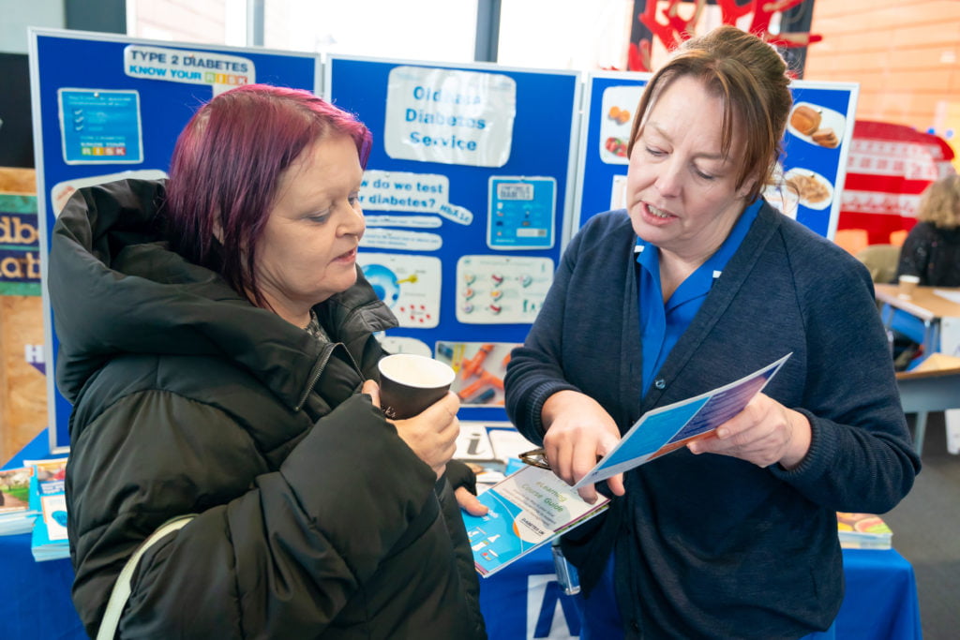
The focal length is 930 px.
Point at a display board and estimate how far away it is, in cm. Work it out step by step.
Position in the image: (125, 121)
Opposite edges: (50, 443), (180, 43)
Span in pixels = √((180 − 50)² + (443 − 43)²) = 421 px
Actual span ≈ 86.0 cm
Distance from the camera = focal length × actual span ÷ span in pixels = 930 × 86.0 ÷ 421 = 190.0 cm
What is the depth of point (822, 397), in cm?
121.5
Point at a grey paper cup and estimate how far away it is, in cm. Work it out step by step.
Position in the image: (412, 384)
Opposite edges: (381, 396), (451, 368)
Span in pixels = √((451 − 381)² + (396 − 368)²) = 75 px
Actual span ≈ 8.9 cm
Distance from the camera = focal length × actual span ÷ span in pixels = 930 × 8.9 ÷ 75 = 110.4 cm
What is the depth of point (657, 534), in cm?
128.6
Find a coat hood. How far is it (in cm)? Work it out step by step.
Position in the image: (169, 297)
Opposite edges: (51, 260), (348, 358)
Span in pixels = √((348 − 51)² + (358 − 260)²) = 313 px
Actual span ≈ 34.3 cm
Distance from the camera = focal length × actual span ÷ span in pixels = 930 × 34.3 ÷ 313 = 101.9 cm
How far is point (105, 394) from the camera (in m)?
0.994
